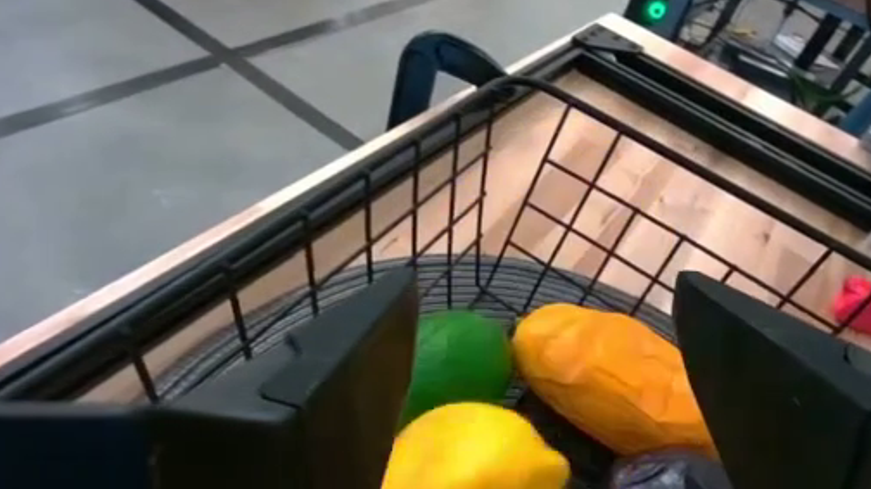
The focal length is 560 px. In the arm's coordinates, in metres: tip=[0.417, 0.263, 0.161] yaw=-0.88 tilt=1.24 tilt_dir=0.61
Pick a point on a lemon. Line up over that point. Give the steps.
Lemon: pixel (467, 457)
Where the gripper would land: below the picture
Offset right in the picture ≈ 0.002 m
Offset up in the picture ≈ 0.018 m
Picture right, in the arm's axes = (cos(yaw), sin(yaw)) = (cos(-0.88), sin(-0.88)) = (0.637, -0.771)
Picture up, in the arm's axes = (-sin(yaw), cos(yaw)) = (0.771, 0.637)
Move = offset right × picture right + offset up × picture up = 0.002 × (0.637, -0.771) + 0.018 × (0.771, 0.637) = (0.015, 0.010) m
Goal = tip + move = (0.417, 0.263) + (0.015, 0.010) = (0.432, 0.273) m
Length of the move = √(0.015² + 0.010²) = 0.018 m
Lined up before moving (within 0.02 m)? 0.018 < 0.02, so yes
